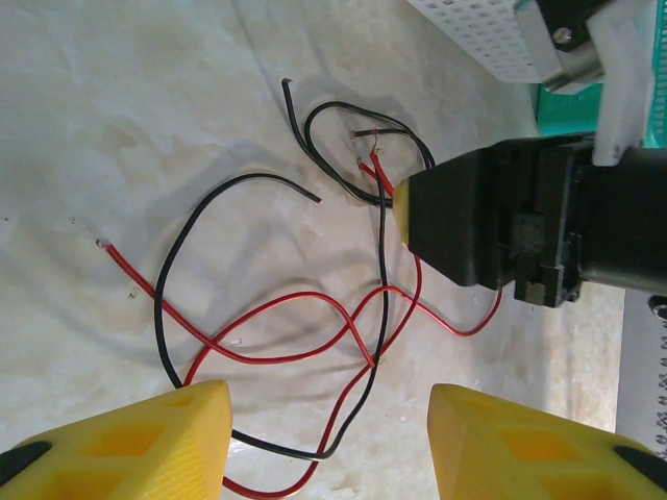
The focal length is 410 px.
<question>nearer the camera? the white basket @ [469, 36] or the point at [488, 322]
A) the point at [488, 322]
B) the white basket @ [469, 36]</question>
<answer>B</answer>
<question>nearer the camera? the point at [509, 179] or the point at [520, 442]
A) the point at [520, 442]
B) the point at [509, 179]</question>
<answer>A</answer>
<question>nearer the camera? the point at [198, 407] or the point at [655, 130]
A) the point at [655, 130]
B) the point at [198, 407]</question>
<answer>B</answer>
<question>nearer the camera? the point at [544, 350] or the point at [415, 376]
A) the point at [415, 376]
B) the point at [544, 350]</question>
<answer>A</answer>
